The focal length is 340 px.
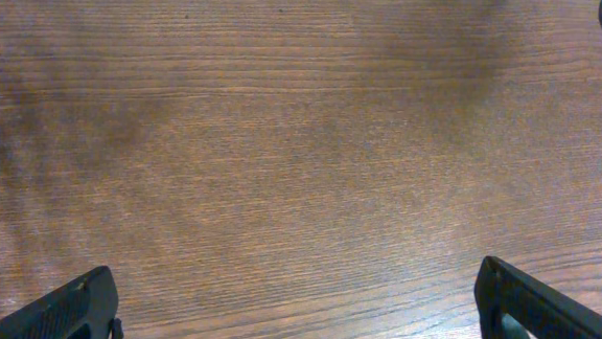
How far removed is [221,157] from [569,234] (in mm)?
260

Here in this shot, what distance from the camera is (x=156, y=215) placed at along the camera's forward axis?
21.2 centimetres

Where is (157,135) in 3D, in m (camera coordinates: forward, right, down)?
(0.219, -0.095, -0.022)

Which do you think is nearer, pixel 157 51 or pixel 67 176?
pixel 67 176

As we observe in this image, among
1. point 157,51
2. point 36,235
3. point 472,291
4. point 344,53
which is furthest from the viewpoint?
point 344,53

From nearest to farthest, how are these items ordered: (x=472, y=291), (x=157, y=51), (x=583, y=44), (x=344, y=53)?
(x=472, y=291), (x=157, y=51), (x=344, y=53), (x=583, y=44)

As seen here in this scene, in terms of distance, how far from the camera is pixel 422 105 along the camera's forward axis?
253 mm

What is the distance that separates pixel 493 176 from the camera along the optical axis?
254 mm

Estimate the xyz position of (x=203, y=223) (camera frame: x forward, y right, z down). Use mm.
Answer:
(216, -63, 34)

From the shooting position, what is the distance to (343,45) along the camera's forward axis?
0.250m

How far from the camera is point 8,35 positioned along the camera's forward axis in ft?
0.701

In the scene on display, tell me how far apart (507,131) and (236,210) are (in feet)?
0.691

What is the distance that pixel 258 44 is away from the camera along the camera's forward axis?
24.0 centimetres

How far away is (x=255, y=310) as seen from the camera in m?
0.214

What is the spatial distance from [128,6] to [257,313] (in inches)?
8.86

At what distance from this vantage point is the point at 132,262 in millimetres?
206

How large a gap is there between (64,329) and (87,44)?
0.696 ft

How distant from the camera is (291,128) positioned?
0.235m

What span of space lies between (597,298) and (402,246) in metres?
0.151

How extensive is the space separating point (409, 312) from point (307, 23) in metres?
0.214

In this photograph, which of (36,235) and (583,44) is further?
(583,44)

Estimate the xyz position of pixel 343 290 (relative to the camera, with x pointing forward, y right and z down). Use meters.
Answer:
(0.224, 0.028, 0.079)

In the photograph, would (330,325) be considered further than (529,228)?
No
